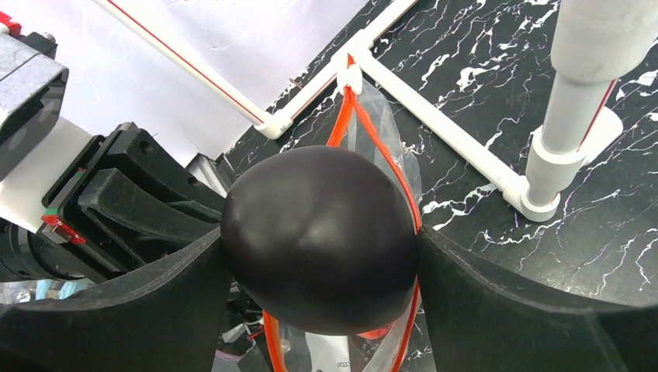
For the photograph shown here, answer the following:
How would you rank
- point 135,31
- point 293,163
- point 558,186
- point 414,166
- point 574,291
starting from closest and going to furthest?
point 293,163, point 558,186, point 574,291, point 135,31, point 414,166

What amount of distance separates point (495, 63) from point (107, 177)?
472 millimetres

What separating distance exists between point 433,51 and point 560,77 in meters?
0.38

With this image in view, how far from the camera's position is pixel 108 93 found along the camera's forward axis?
0.49m

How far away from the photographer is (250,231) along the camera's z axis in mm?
113

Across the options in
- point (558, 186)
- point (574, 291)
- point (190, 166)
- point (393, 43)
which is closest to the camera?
point (558, 186)

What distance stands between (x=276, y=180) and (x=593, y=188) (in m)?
0.38

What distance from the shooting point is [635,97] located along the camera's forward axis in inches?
14.39

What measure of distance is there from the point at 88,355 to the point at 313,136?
0.51 m

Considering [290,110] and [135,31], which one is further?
[290,110]

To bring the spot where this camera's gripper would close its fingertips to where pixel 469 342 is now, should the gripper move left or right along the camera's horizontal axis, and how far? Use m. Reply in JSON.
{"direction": "right", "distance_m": 0.041}

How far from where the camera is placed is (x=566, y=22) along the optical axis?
0.13m

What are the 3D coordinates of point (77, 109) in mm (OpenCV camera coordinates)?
(-366, -116, 484)

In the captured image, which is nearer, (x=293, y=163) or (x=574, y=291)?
(x=293, y=163)

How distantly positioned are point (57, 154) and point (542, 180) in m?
0.31

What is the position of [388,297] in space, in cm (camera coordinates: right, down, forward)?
(2.1, 3.8, 11.7)

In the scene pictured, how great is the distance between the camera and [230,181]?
61.2cm

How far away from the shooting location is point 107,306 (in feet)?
0.21

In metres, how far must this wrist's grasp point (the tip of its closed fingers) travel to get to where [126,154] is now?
0.10

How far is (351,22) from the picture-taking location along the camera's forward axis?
60.6cm

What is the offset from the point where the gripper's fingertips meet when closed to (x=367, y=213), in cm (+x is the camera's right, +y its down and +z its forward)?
(1.5, -1.1, -3.6)

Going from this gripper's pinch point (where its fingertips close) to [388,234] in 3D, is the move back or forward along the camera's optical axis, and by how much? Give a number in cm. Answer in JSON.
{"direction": "back", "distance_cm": 3.4}

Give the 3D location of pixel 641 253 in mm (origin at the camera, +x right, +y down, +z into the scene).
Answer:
(298, 61, 318)

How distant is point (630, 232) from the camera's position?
0.33 m

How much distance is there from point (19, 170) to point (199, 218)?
0.265ft

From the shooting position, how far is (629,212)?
1.093 ft

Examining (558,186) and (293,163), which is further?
(558,186)
